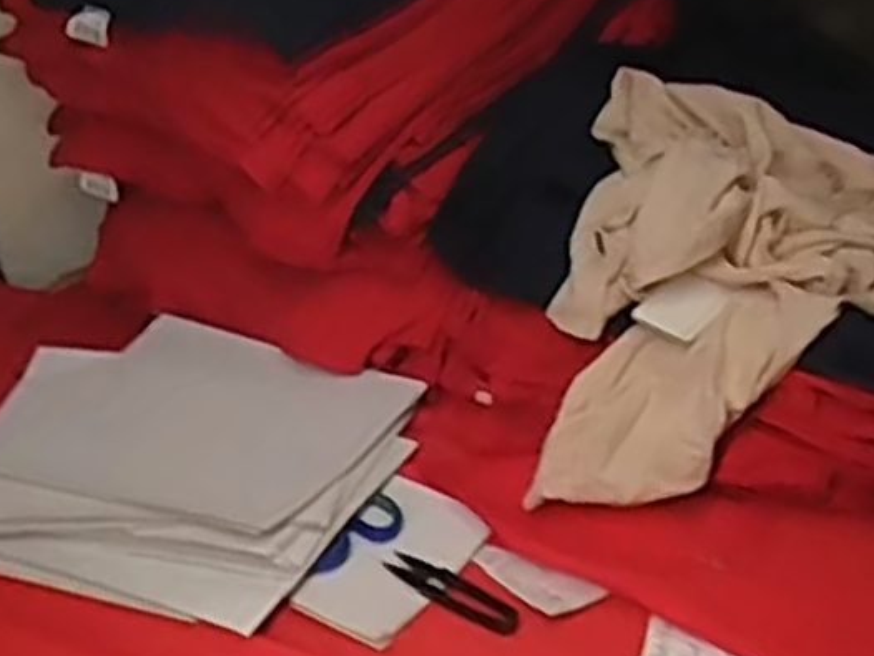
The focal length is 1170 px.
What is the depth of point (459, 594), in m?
0.714
